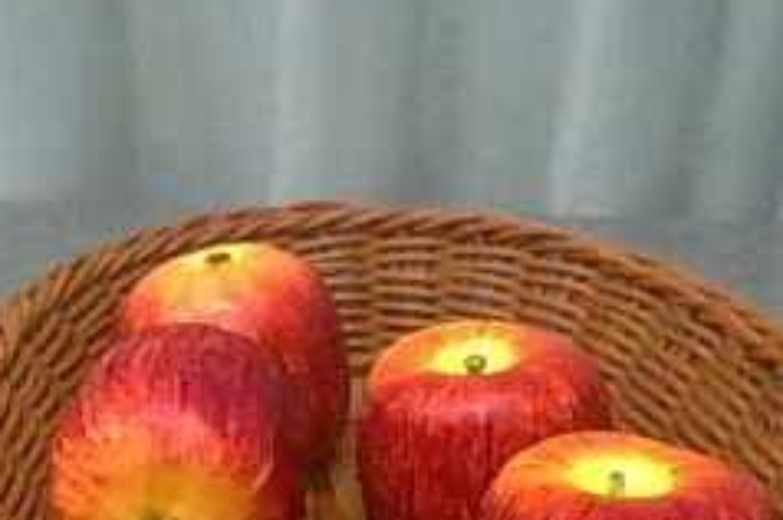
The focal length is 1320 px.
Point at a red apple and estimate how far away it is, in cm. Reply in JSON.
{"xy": [176, 452], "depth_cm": 31.1}
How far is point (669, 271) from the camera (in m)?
0.420
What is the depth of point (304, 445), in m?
0.340
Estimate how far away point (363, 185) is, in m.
0.686
